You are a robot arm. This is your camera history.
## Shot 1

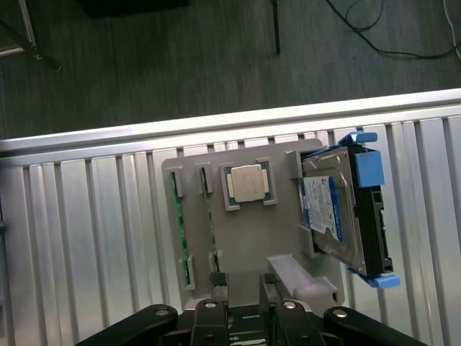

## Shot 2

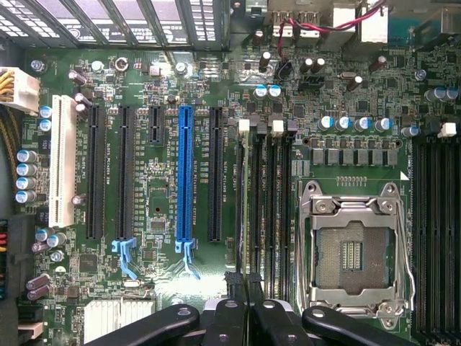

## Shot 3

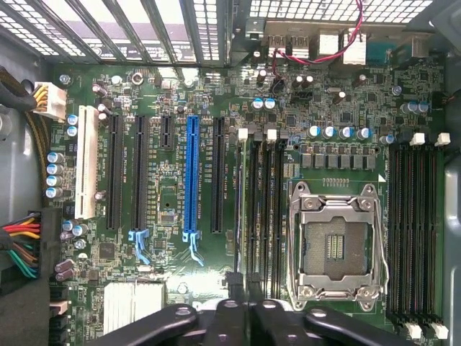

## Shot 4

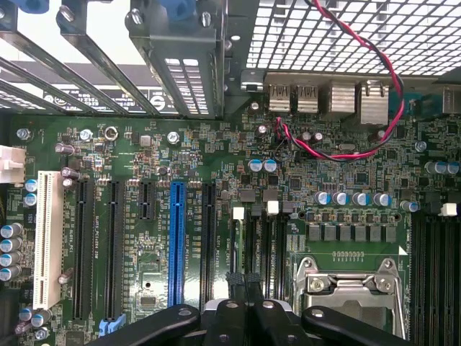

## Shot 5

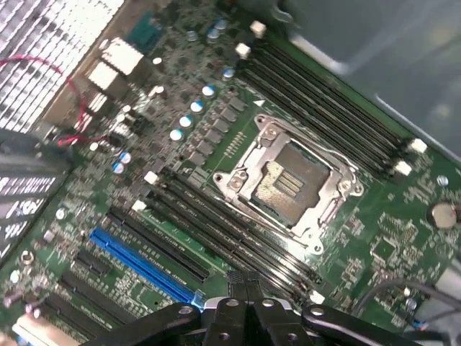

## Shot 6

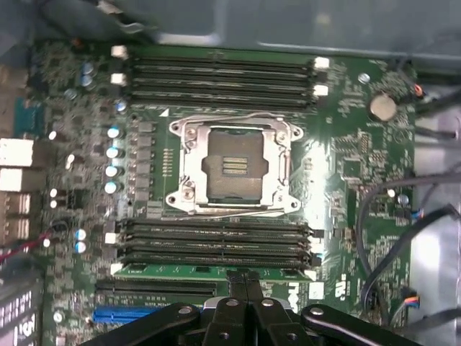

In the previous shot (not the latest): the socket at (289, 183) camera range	221mm
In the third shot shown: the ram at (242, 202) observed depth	227mm
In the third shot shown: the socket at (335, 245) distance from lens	227mm
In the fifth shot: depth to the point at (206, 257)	211mm
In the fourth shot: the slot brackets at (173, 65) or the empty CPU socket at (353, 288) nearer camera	The slot brackets
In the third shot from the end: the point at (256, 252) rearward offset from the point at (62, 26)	107mm
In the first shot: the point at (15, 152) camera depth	360mm
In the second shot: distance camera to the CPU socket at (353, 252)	197mm
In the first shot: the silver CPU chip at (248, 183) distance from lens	347mm
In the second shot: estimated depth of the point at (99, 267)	196mm
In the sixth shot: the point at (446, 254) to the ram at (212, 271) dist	200mm
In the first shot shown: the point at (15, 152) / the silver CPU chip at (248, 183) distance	301mm
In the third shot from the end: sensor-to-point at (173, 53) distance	94mm
